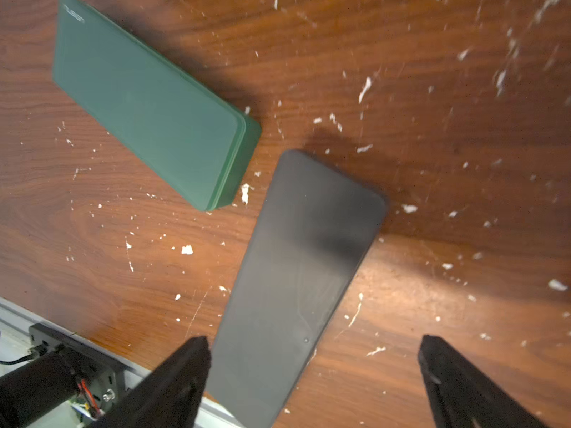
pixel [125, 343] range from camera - 28.8 cm
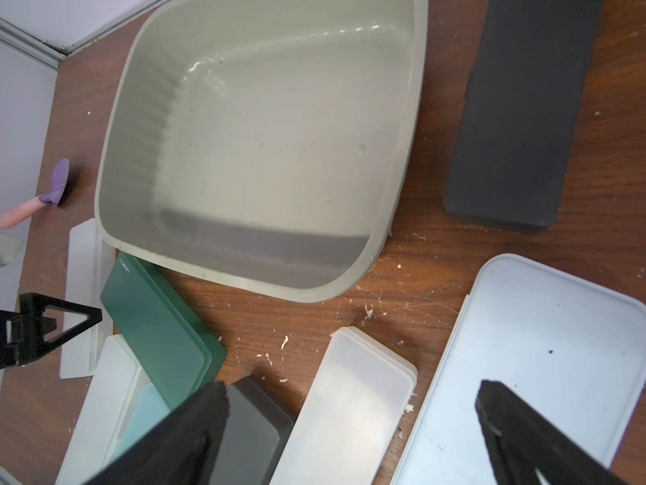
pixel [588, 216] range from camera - 16.8 cm
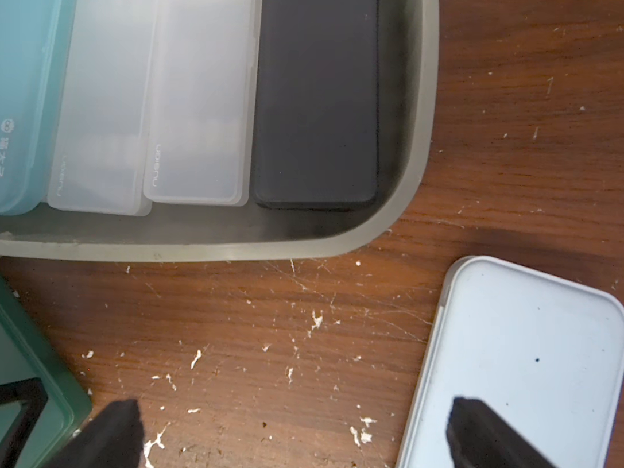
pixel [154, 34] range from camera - 26.4 cm
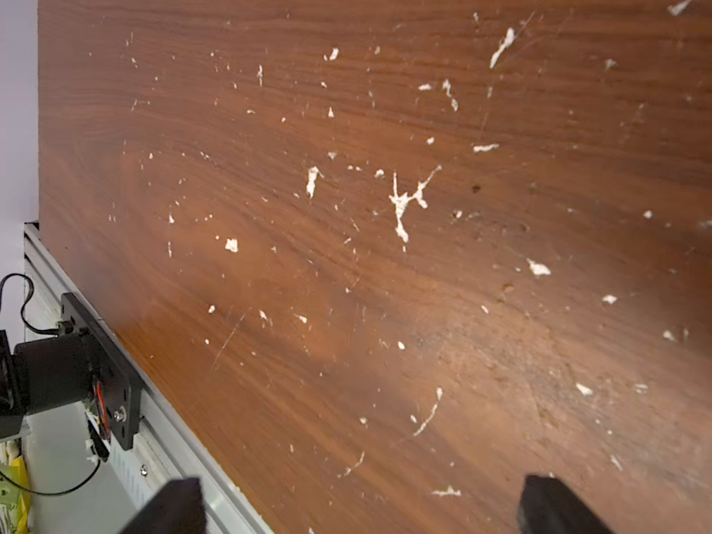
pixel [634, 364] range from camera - 14.5 cm
